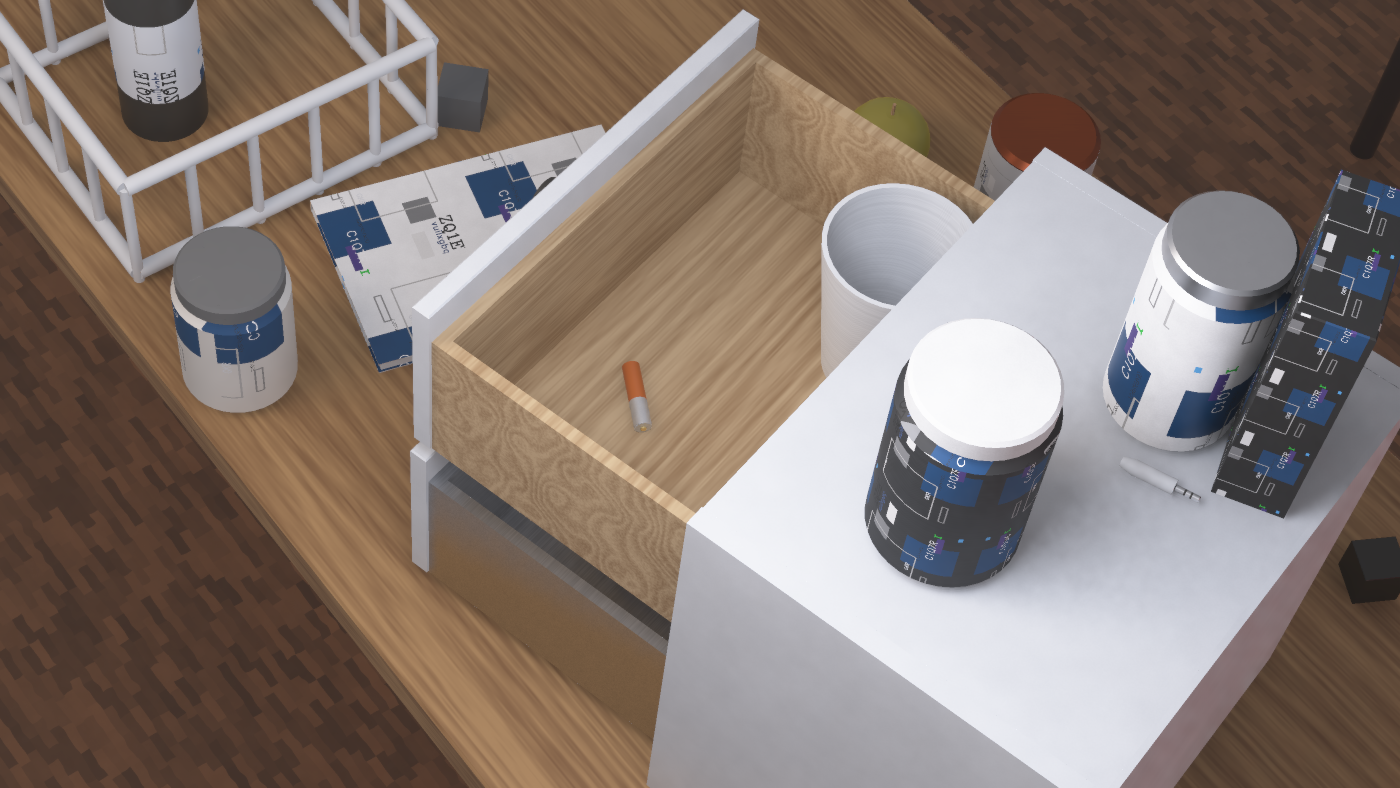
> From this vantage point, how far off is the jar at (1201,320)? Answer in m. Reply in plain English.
About 1.19 m.
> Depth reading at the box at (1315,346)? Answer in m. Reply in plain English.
Maybe 1.16 m.
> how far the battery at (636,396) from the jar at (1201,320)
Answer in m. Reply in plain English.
Estimated: 0.37 m.
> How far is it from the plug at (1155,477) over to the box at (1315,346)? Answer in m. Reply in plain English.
Around 0.14 m.
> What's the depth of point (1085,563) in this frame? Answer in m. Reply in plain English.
Around 1.24 m.
